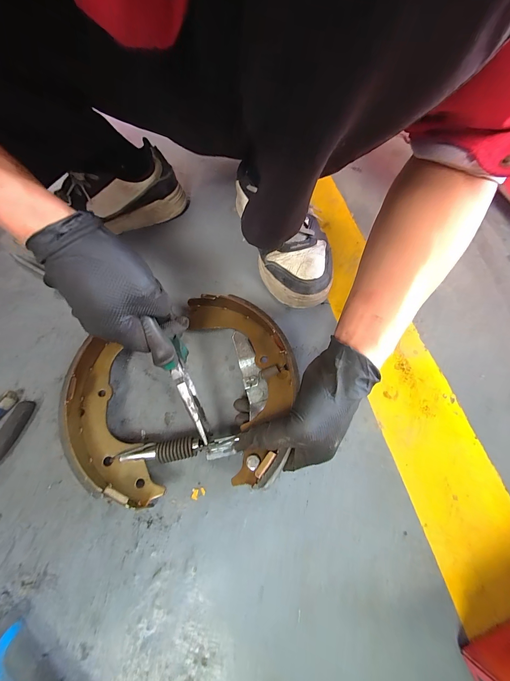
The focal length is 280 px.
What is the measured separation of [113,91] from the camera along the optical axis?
41.8 cm

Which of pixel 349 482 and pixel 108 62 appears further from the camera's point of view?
pixel 108 62

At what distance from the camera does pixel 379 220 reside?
0.990ft

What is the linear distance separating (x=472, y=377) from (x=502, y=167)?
25.1 cm

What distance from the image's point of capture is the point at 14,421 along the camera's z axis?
333 millimetres

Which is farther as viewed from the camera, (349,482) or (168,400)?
(168,400)

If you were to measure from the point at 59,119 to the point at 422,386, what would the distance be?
1.965ft

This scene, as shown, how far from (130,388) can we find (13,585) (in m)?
0.209

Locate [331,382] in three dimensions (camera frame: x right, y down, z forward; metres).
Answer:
(0.069, 0.038, 0.253)

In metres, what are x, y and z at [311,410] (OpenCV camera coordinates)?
(0.050, 0.061, 0.244)

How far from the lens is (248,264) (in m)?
0.447

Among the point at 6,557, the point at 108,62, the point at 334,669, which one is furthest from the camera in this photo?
the point at 108,62

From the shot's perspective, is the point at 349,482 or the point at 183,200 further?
the point at 183,200

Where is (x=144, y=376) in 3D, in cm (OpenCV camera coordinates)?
(-14.4, 4.7, 36.5)

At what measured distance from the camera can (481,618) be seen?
0.252 metres

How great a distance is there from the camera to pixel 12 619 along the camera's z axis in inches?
9.62

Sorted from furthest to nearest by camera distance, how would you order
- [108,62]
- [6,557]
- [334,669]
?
1. [108,62]
2. [6,557]
3. [334,669]

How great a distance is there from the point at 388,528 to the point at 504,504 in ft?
0.418

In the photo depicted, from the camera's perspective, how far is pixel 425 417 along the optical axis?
1.100 feet

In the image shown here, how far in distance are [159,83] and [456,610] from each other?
2.537ft

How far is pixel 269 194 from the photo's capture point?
0.974 ft

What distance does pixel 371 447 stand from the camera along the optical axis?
12.68 inches

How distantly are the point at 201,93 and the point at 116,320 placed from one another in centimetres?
50.1
